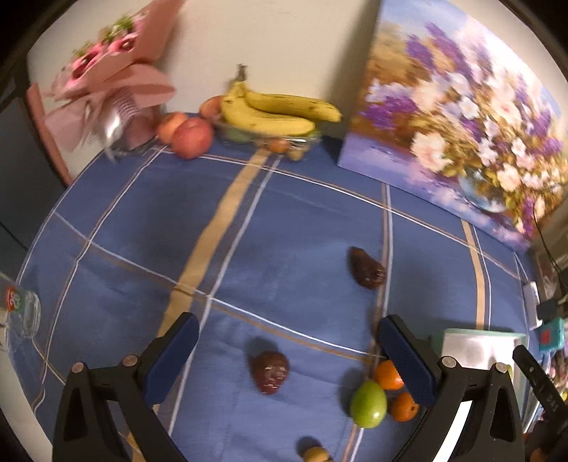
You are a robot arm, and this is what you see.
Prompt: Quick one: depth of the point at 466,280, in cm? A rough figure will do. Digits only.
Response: 27

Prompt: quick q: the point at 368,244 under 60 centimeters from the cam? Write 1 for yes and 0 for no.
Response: 1

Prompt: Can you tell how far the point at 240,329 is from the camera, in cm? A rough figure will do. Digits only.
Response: 21

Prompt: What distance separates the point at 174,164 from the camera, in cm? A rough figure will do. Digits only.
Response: 32

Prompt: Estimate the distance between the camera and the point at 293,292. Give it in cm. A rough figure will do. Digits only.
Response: 24

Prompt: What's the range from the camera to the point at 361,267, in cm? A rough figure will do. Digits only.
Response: 24

